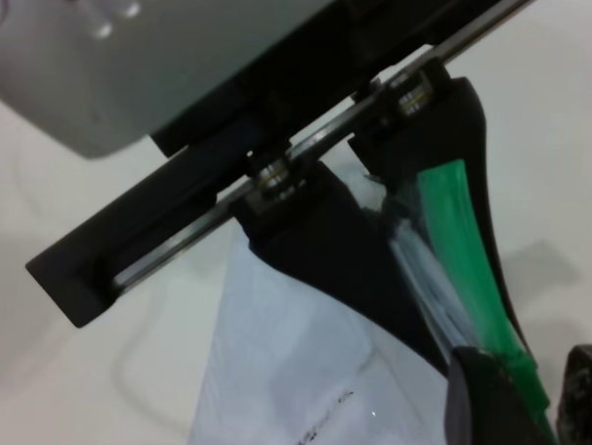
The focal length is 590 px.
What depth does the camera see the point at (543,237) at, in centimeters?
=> 29.3
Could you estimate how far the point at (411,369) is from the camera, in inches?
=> 10.8
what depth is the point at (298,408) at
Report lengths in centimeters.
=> 27.9
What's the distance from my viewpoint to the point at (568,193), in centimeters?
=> 30.1
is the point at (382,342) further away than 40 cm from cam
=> no
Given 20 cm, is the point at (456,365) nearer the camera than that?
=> yes
